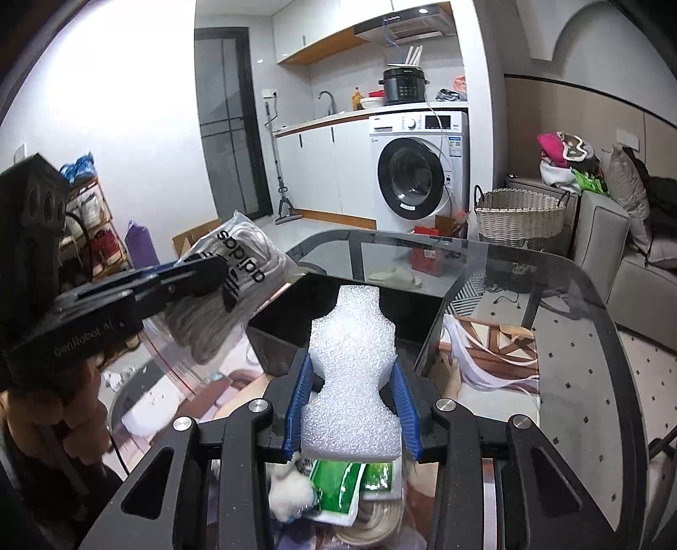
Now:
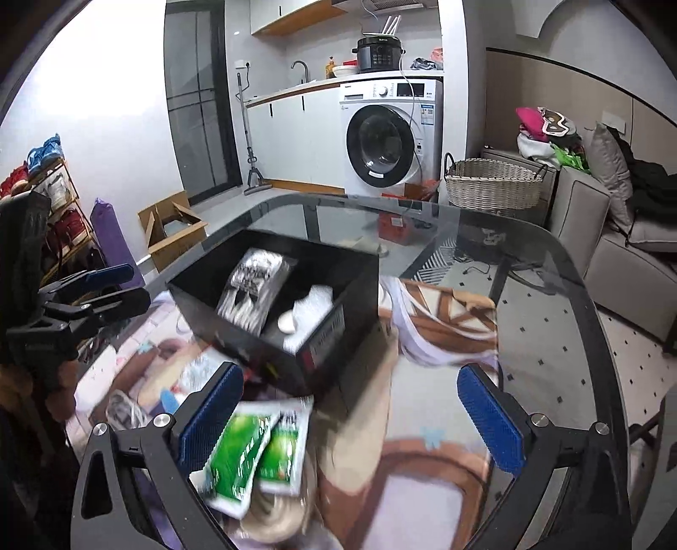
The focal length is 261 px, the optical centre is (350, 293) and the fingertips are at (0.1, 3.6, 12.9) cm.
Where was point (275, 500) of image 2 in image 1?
[374, 508]
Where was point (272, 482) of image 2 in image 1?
[374, 492]
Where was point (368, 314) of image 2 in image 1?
[435, 348]
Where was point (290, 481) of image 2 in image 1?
[391, 488]
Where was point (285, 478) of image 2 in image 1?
[386, 486]
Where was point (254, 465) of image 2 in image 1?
[358, 480]
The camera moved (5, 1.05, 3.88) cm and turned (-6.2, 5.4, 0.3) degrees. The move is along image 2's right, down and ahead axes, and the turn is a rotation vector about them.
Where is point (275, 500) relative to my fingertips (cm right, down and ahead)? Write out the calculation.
In image 1: (374, 508)
Lens distortion: too large to triangulate
Depth by eye: about 11.7 cm
Right of the camera: about -4.7 cm
Down from the camera: about 12.8 cm
Offset = (right, down, depth) - fingertips = (-4.7, 12.8, 11.7) - (0.1, 3.6, 12.9) = (-4.8, 9.2, -1.2) cm
Between the fingers? no
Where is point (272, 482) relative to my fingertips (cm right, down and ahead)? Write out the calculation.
In image 1: (374, 492)
Lens distortion: too large to triangulate
Depth by eye: about 11.9 cm
Right of the camera: about -4.7 cm
Down from the camera: about 11.3 cm
Offset = (right, down, depth) - fingertips = (-4.7, 11.3, 11.9) - (0.1, 3.6, 12.9) = (-4.8, 7.7, -1.0) cm
Between the fingers? no
